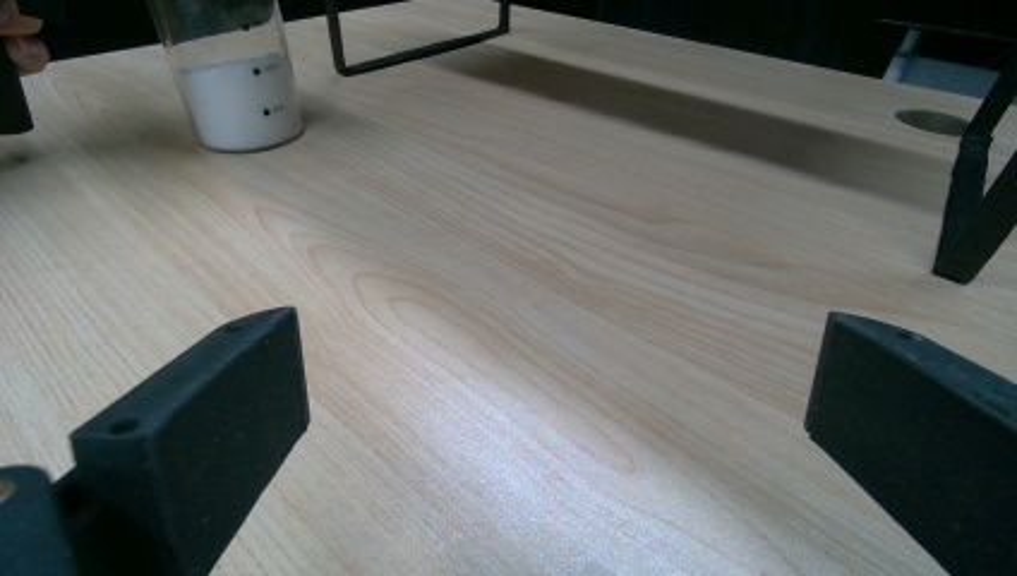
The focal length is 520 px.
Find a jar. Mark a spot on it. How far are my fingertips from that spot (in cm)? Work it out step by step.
Where the fingertips would meet: pixel (548, 318), depth ≈ 11.2 cm
Jar: pixel (233, 73), depth ≈ 15.1 cm
Forward = object depth - fingertip depth = 15.1 - 11.2 = 3.9 cm
Right of the fingertips ≈ -8.8 cm
Down from the fingertips ≈ -6.9 cm
Straight-line distance = √(forward² + right² + down²) = √(3.9² + (-8.8)² + (-6.9)²) = 11.8 cm
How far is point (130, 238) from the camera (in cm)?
12.4
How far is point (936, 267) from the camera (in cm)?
12.3
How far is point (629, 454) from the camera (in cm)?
8.3
